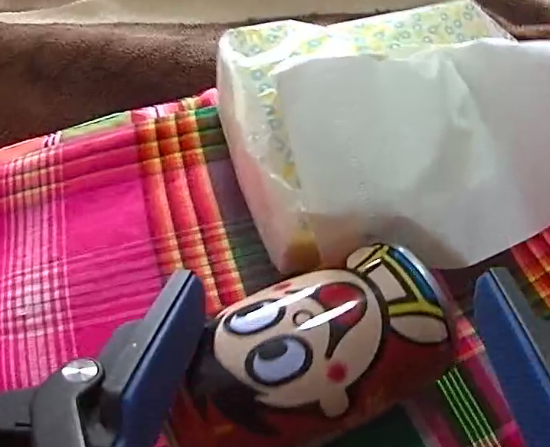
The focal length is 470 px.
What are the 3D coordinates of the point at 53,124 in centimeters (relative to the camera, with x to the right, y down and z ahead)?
(-16.3, -6.5, 31.1)

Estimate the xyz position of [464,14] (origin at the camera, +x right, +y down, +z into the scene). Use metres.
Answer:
(0.092, -0.102, 0.202)

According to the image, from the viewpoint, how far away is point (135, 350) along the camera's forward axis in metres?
0.090

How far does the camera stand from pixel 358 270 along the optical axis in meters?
0.134

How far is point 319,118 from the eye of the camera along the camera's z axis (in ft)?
0.488

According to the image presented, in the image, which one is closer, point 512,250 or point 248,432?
point 248,432

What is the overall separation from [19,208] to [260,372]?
0.148 meters

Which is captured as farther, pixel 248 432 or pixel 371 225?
pixel 371 225

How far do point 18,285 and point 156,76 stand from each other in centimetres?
20.8

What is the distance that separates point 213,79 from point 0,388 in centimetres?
25.9

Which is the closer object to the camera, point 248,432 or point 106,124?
point 248,432

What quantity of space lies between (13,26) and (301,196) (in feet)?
1.090

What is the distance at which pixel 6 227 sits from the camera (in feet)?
0.630

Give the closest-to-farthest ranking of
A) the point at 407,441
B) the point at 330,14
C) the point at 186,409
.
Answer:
the point at 186,409 < the point at 407,441 < the point at 330,14

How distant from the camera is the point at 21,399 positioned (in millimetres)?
78

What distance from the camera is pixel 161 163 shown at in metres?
0.210

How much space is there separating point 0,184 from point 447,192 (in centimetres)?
19.9

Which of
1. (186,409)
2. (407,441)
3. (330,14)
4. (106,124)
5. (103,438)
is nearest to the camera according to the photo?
(103,438)

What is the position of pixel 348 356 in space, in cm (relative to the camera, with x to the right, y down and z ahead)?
(1.8, 3.5, 11.8)

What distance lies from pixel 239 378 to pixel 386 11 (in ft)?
1.206

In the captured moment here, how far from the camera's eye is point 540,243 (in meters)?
0.187

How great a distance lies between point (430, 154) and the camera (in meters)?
0.157

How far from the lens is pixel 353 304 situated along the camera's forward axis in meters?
0.124
